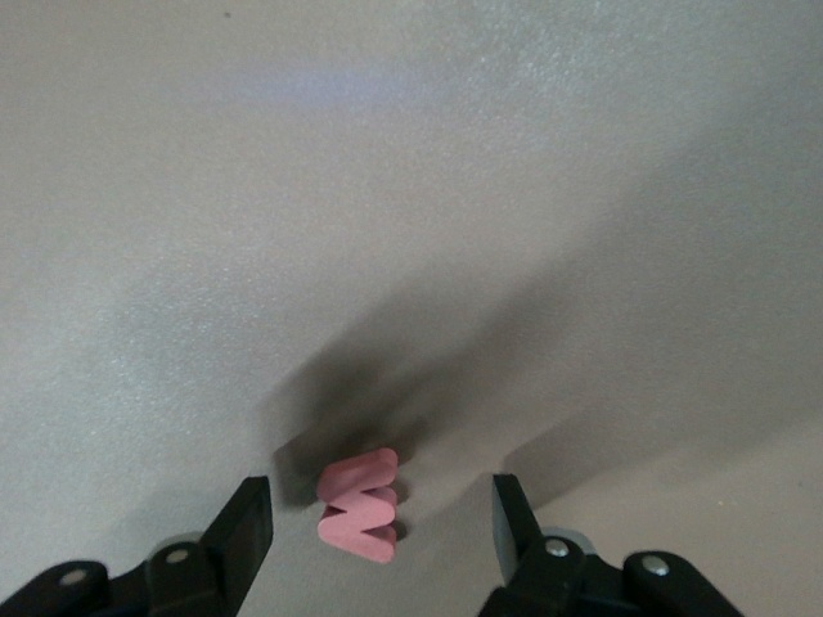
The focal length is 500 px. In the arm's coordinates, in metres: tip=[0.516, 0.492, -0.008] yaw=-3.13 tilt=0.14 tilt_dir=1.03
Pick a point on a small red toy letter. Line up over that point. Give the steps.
Small red toy letter: at (352, 487)
Spot straight below the gripper: (381, 491)
Gap right in the picture: about -0.007 m
Gap up in the picture: about 0.009 m
Picture right, in the arm's axes = (cos(yaw), sin(yaw)) = (cos(-3.13), sin(-3.13)) = (-1.000, -0.012)
Picture up, in the arm's axes = (-sin(yaw), cos(yaw)) = (0.012, -1.000)
Move = gap right * picture right + gap up * picture up = -0.007 * (-1.000, -0.012) + 0.009 * (0.012, -1.000) = (0.007, -0.009) m
New position = tip + move = (0.516, 0.492) + (0.007, -0.009) = (0.523, 0.483) m
Length of the move = sqrt(0.007^2 + (-0.009)^2) = 0.011 m
Lined up already (within 0.02 m)? 0.011 < 0.02, so yes
